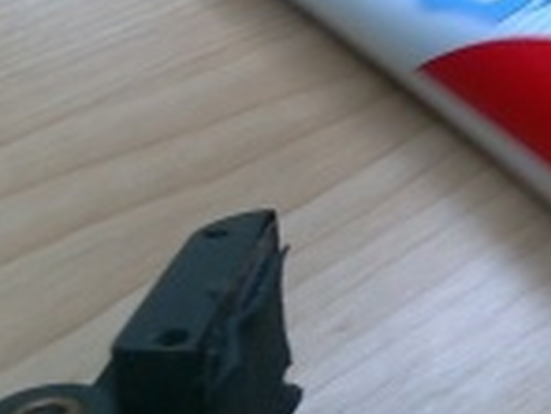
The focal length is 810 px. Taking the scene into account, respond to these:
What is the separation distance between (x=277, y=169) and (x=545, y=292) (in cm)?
5.7

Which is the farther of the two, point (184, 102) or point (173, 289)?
point (184, 102)

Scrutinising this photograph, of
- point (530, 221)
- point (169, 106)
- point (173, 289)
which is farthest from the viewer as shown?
point (169, 106)

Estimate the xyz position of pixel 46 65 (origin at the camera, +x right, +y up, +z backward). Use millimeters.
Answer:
(-45, 28, -178)

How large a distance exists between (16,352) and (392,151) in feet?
0.255

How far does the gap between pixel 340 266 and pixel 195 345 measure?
0.073 m

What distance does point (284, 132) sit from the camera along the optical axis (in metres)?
0.166

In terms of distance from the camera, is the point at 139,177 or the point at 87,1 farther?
the point at 87,1

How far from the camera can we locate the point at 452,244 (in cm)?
14.9

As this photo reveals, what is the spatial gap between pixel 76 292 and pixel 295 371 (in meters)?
0.041

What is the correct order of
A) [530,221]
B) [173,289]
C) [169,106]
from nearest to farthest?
[173,289], [530,221], [169,106]

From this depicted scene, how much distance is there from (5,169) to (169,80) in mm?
36

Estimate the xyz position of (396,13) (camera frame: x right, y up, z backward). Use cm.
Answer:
(2.3, 3.7, -15.6)

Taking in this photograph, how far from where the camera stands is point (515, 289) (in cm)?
14.3

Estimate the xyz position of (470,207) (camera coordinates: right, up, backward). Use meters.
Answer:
(0.038, 0.000, -0.154)

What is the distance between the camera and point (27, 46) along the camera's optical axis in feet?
0.596

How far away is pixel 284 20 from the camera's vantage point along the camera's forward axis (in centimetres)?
18.3

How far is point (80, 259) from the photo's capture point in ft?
0.500

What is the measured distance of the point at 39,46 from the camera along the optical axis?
0.181 metres

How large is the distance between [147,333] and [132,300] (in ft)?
0.224

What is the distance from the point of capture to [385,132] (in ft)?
0.540

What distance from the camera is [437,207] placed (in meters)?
0.154

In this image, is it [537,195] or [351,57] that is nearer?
[537,195]
